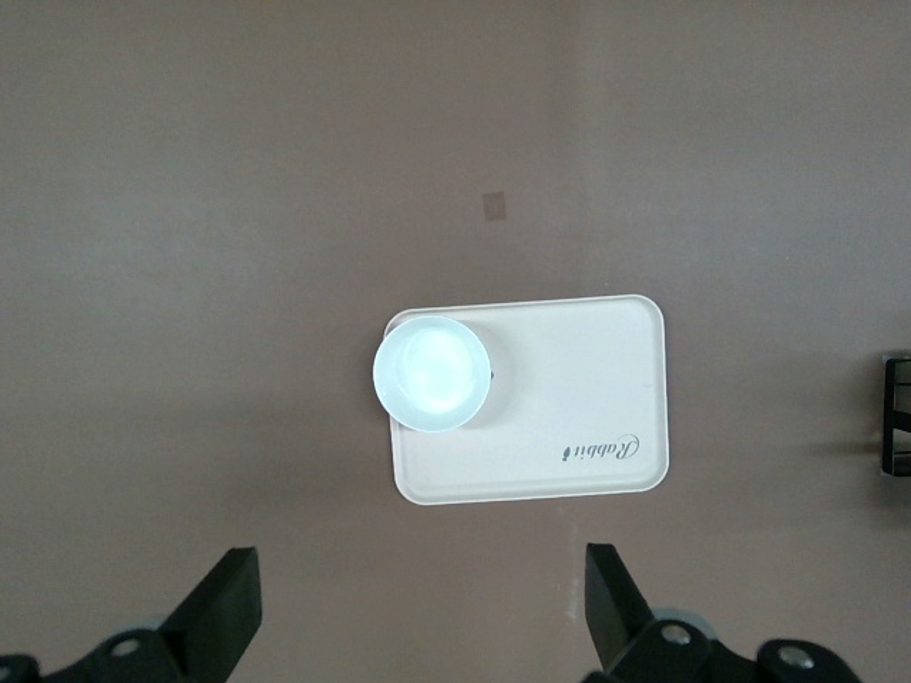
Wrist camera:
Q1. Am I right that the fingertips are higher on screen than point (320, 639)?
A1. Yes.

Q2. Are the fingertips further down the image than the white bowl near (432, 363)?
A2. Yes.

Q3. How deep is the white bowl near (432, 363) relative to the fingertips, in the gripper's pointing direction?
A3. 43.1 centimeters.

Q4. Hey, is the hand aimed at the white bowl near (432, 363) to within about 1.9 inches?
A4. Yes.

